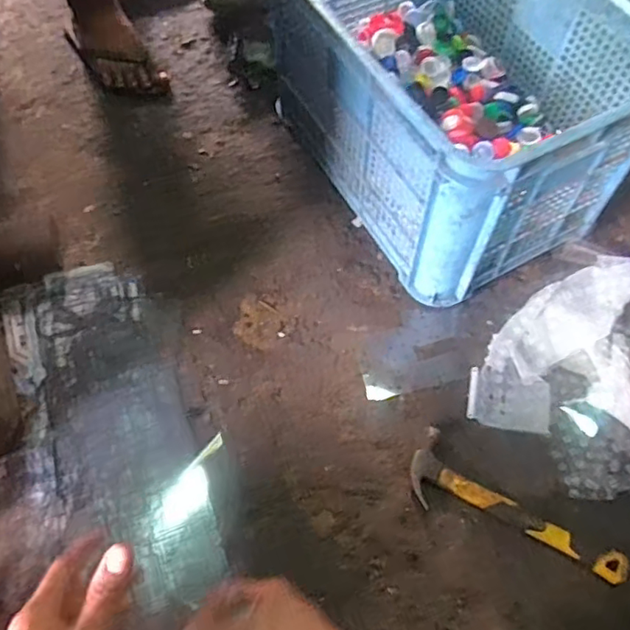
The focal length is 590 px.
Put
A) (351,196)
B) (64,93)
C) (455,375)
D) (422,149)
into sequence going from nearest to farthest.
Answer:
1. (422,149)
2. (455,375)
3. (351,196)
4. (64,93)

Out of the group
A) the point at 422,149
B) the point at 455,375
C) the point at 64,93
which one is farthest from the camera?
the point at 64,93

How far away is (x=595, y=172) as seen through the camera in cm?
75.4

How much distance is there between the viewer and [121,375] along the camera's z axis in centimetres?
81.1

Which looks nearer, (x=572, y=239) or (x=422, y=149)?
(x=422, y=149)

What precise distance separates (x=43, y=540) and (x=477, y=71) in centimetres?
90.2

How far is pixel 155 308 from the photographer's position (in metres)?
0.851

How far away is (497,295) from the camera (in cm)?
87.9

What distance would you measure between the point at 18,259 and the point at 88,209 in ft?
0.414

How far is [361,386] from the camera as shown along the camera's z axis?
0.823 metres

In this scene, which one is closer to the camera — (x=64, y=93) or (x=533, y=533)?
(x=533, y=533)

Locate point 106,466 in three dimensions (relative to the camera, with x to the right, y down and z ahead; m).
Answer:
(-0.256, 0.187, 0.748)

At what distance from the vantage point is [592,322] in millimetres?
837

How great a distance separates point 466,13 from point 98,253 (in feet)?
2.269

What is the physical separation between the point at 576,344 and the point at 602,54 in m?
0.392

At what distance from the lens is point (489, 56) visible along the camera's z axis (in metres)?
0.929

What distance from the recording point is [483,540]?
2.393 ft

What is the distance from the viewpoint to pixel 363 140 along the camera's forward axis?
2.594 ft

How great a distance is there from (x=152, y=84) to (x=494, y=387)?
0.753 meters

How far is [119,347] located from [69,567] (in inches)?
17.16

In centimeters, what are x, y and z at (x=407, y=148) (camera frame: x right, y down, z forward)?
(10.9, -19.6, 68.5)

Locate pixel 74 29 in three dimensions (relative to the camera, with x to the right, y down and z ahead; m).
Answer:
(-0.424, -0.506, 1.062)

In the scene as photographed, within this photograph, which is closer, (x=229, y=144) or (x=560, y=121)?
(x=560, y=121)
